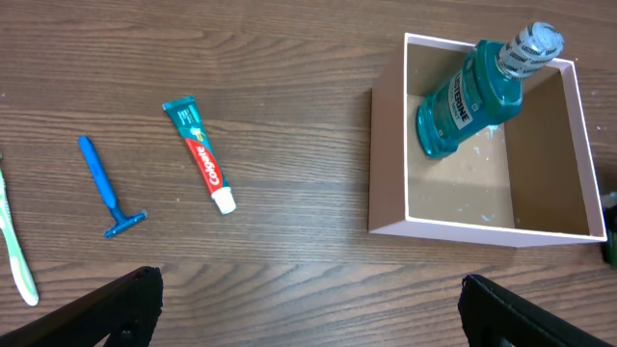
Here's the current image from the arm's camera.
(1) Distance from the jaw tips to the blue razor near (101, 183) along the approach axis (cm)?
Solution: 20.4
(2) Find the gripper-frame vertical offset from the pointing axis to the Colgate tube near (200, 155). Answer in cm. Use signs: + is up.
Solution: -5.4
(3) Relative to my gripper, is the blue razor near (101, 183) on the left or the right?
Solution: left
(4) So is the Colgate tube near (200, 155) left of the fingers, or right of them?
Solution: left
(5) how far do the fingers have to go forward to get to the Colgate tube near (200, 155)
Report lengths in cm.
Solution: 23.1
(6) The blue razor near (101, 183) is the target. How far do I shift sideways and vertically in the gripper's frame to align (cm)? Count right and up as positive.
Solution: (-20.7, -7.3)
